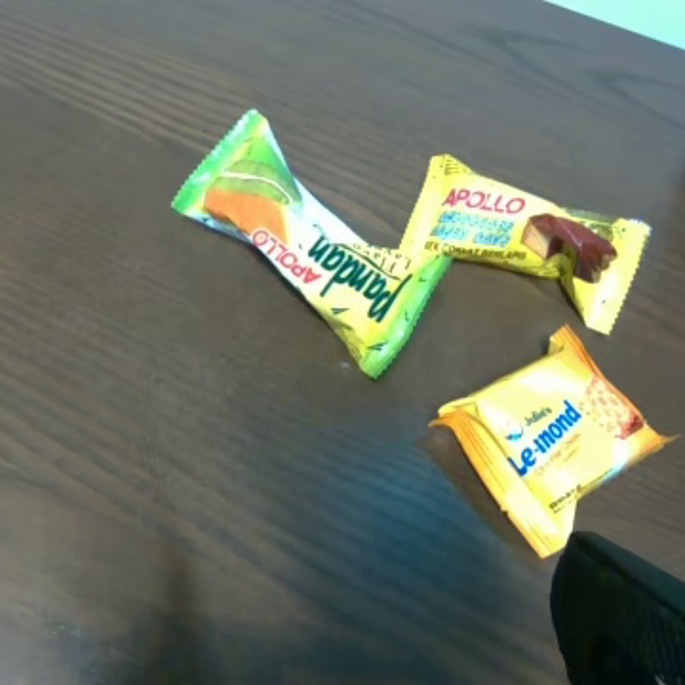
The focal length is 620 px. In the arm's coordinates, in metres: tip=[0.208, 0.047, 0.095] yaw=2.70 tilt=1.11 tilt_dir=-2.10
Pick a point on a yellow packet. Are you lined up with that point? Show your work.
Yellow packet: at (552, 430)
Spot straight below the gripper: (202, 676)
Gap right in the picture ≈ 0.116 m
Gap up in the picture ≈ 0.077 m
Picture right, in the arm's axes = (cos(yaw), sin(yaw)) = (cos(2.70), sin(2.70)) = (-0.904, 0.427)
Picture up, in the arm's axes = (-sin(yaw), cos(yaw)) = (-0.427, -0.904)
Move = gap right × picture right + gap up × picture up = 0.116 × (-0.904, 0.427) + 0.077 × (-0.427, -0.904) = (-0.138, -0.020) m
Goal = tip + move = (0.208, 0.047) + (-0.138, -0.020) = (0.070, 0.027) m
Length of the move = √((-0.138)² + (-0.020)²) = 0.139 m
Lined up (within 0.02 m)? 0.139 ≥ 0.02, so no
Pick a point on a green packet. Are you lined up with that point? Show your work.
Green packet: at (366, 284)
Spot straight below the gripper: (202, 676)
Gap right in the picture ≈ 0.051 m
Gap up in the picture ≈ 0.133 m
Picture right, in the arm's axes = (cos(yaw), sin(yaw)) = (cos(2.70), sin(2.70)) = (-0.904, 0.427)
Picture up, in the arm's axes = (-sin(yaw), cos(yaw)) = (-0.427, -0.904)
Move = gap right × picture right + gap up × picture up = 0.051 × (-0.904, 0.427) + 0.133 × (-0.427, -0.904) = (-0.103, -0.098) m
Goal = tip + move = (0.208, 0.047) + (-0.103, -0.098) = (0.105, -0.051) m
Length of the move = √((-0.103)² + (-0.098)²) = 0.142 m
Lined up (within 0.02 m)? 0.142 ≥ 0.02, so no
